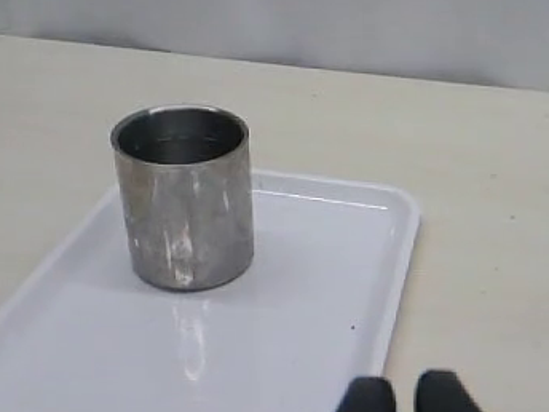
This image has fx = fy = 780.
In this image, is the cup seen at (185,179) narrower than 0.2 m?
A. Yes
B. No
A
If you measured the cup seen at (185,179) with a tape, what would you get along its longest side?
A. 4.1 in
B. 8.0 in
A
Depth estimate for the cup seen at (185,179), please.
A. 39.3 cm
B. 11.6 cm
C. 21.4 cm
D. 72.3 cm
A
